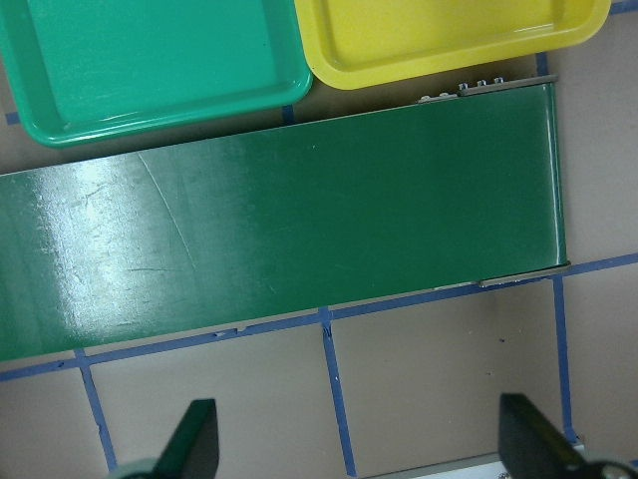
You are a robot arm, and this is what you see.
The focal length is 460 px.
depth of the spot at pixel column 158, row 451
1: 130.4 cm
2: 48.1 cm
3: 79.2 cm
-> 2: 48.1 cm
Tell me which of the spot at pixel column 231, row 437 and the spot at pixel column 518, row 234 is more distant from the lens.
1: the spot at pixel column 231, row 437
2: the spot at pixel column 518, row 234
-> 1: the spot at pixel column 231, row 437
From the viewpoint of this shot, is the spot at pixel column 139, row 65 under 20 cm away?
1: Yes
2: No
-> 2: No
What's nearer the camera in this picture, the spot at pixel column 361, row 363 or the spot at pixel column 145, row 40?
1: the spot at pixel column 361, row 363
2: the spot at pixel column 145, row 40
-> 2: the spot at pixel column 145, row 40
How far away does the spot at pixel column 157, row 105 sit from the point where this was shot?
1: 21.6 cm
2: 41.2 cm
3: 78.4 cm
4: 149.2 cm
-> 2: 41.2 cm
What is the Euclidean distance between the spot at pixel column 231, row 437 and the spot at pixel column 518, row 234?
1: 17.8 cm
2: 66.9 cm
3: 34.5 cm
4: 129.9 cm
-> 3: 34.5 cm
